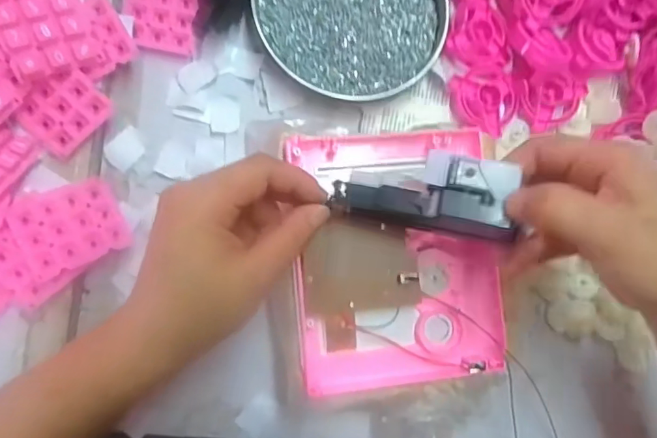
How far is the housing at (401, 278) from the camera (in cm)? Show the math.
Opposite edges: (391, 133), (390, 389)
Physical size ≈ 17.5 cm
Size in the image = √((391 − 390)² + (389 − 133)²) = 256 px
Focal length ≈ 500 px
Distance = focal length × physical size / size in the image = 500 × 17.5 / 256 = 34.2 cm
